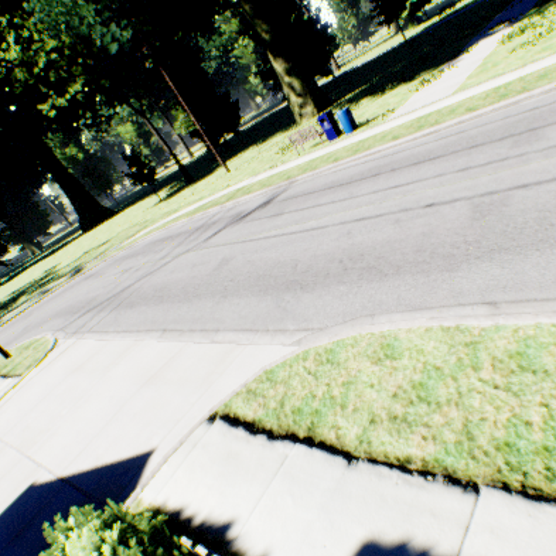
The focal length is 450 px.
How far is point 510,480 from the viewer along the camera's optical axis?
3.40 meters

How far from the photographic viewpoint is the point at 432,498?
367cm

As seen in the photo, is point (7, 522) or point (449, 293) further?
point (7, 522)

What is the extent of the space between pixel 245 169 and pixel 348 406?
25.9m

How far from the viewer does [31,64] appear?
36352 millimetres

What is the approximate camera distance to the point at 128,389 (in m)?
9.35

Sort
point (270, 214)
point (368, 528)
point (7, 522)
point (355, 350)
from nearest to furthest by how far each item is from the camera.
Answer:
point (368, 528) < point (355, 350) < point (7, 522) < point (270, 214)

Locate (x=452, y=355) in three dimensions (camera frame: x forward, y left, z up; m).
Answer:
(4.90, -1.97, -0.88)

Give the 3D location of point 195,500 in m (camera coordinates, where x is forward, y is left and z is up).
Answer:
(5.39, 0.92, -2.58)

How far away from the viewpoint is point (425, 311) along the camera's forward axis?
19.9 feet

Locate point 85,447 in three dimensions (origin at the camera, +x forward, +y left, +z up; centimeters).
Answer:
(836, 331, -298)

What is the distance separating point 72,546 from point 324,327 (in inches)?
163

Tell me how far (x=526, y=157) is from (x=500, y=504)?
7.10 meters

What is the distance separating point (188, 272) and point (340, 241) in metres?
6.49

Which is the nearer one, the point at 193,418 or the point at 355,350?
the point at 355,350

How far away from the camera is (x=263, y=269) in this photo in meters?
11.1

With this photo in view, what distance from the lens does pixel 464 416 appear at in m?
4.14

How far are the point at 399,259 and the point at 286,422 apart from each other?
3.57 meters

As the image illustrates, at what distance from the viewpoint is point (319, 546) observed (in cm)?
394

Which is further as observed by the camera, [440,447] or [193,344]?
[193,344]

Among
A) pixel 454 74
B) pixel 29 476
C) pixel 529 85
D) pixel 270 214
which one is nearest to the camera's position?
pixel 29 476

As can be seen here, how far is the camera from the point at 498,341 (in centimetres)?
466

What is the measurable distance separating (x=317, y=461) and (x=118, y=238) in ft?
102
